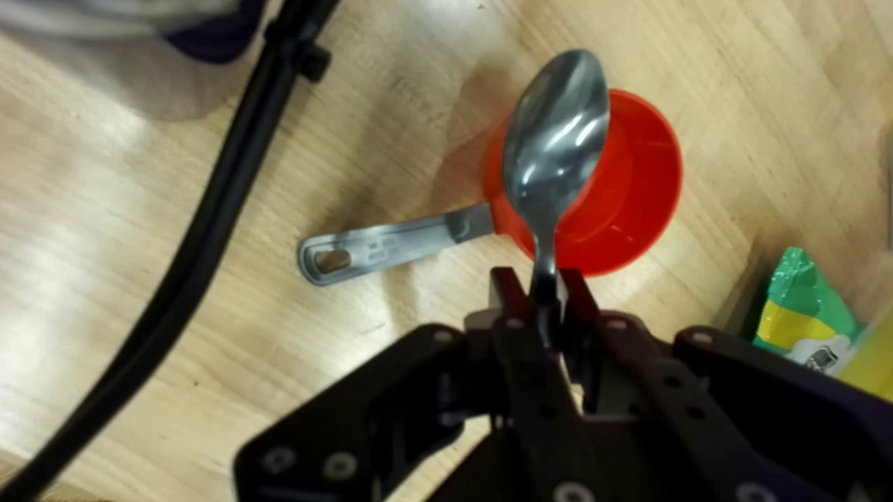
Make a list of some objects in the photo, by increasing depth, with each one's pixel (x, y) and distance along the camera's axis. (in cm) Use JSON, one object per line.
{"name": "red measuring cup", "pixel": [632, 194], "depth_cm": 22.4}
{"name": "green yellow snack packet", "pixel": [804, 321], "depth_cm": 27.8}

